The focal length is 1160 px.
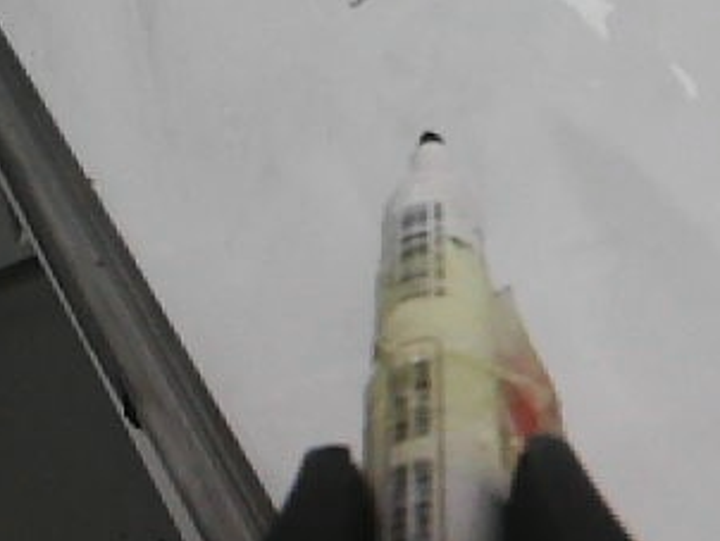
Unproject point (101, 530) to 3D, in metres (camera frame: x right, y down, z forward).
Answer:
(-0.253, 0.254, 1.189)

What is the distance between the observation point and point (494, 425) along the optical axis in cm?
12.0

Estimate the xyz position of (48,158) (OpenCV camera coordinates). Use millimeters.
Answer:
(-88, -32, 340)

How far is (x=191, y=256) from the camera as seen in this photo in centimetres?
30.5

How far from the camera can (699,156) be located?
0.726 feet

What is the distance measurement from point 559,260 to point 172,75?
13.1cm

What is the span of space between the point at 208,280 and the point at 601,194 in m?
0.111

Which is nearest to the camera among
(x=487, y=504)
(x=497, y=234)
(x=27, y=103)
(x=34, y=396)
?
(x=487, y=504)

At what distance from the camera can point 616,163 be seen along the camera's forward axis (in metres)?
0.232

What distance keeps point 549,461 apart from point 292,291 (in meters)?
0.178

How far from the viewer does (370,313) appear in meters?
0.268

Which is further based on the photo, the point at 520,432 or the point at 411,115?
the point at 411,115

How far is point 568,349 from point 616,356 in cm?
1.1

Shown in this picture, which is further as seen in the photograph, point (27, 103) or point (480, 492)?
point (27, 103)

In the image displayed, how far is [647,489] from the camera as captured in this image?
0.222 meters

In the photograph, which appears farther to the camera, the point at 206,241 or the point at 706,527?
the point at 206,241

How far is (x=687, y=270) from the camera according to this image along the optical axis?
0.723 feet

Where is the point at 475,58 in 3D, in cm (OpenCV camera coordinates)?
(2.6, -4.7, 25.7)

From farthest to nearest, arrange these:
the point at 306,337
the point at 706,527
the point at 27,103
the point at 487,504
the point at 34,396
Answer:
1. the point at 34,396
2. the point at 27,103
3. the point at 306,337
4. the point at 706,527
5. the point at 487,504

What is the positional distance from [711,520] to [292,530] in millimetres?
139

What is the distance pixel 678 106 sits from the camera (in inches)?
8.86

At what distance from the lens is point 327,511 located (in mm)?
99

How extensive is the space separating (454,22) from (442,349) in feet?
0.493
